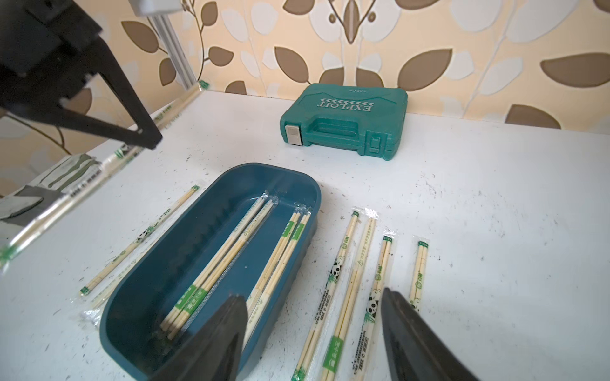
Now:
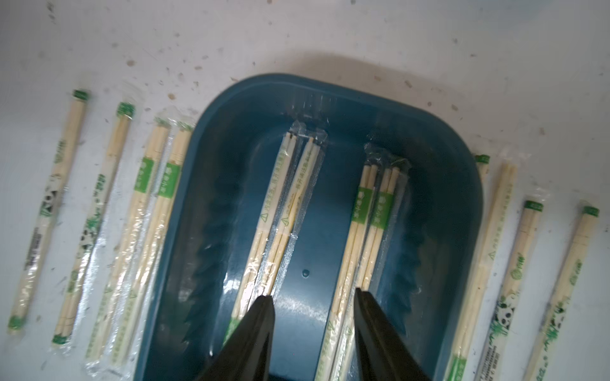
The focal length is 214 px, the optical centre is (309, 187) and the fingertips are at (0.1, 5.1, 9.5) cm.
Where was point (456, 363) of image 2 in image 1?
[334, 342]
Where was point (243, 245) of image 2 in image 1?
[218, 244]
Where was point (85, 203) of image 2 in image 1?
[153, 220]
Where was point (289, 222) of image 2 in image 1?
[247, 233]
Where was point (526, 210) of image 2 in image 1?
[383, 241]
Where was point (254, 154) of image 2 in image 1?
[242, 204]
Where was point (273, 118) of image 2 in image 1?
[255, 188]
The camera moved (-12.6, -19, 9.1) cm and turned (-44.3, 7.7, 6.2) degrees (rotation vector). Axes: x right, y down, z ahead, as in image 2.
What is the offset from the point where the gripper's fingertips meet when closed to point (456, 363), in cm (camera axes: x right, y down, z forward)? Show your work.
In image 1: (334, 342)
Lens distortion: small
With the camera's turn undone = (334, 342) rotated by (44.3, -7.7, -6.2) degrees = (307, 154)
Parallax in y = 154 - 363 = -209 px
Pixels from centre = 154 - 187 = -33 px
Depth = (focal length * move down - pixels from centre * move ahead) / parallax = (214 * (-19) - (-33) * 9.1) / (-209) = (-4066 - (-300.3)) / (-209) = -3765.7 / (-209) = 18.0 cm
Right of the camera ~ 12.4 cm
Down from the camera ~ 13.9 cm
From the fingertips = (right, down, depth) - fingertips = (12.4, 13.9, 18.0) - (0.1, 5.1, 9.5) = (12.3, 8.8, 8.5) cm
Would the fingertips close on that exact spot? no
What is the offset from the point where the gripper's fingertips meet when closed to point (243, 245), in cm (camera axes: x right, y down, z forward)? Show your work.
In image 1: (218, 244)
Lens distortion: small
With the camera's turn undone = (218, 244) rotated by (44.3, -7.7, -6.2) degrees = (168, 78)
Parallax in y = 78 - 245 = -167 px
Pixels from centre = 78 - 187 = -109 px
Depth = (focal length * move down - pixels from centre * move ahead) / parallax = (214 * (-19) - (-109) * 9.1) / (-167) = (-4066 - (-991.9)) / (-167) = -3074.1 / (-167) = 18.4 cm
Right of the camera ~ -5.7 cm
Down from the camera ~ 4.7 cm
From the fingertips = (right, down, depth) - fingertips = (-5.7, 4.7, 18.4) - (0.1, 5.1, 9.5) = (-5.8, -0.4, 8.9) cm
Would the fingertips close on that exact spot? no
